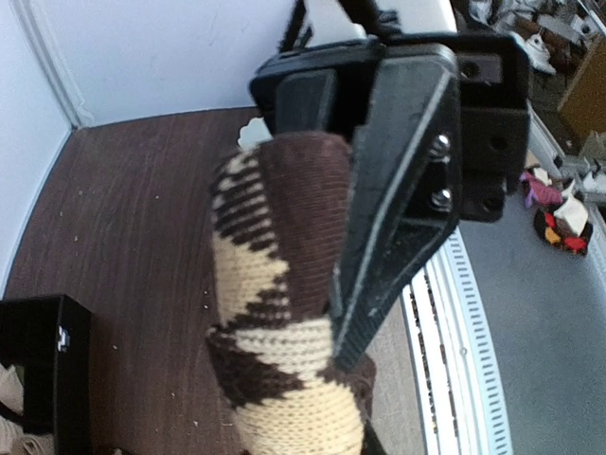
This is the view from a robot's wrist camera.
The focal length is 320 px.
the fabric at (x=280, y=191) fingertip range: 0.07 meters.
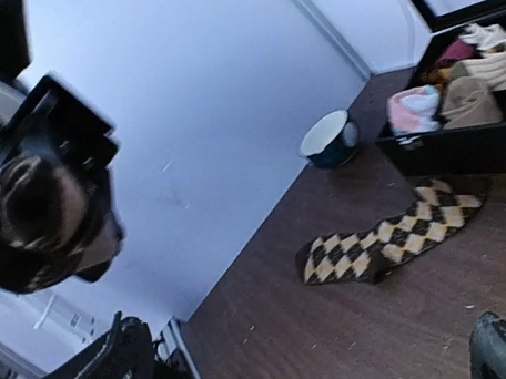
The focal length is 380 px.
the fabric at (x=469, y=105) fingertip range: 0.36 meters.
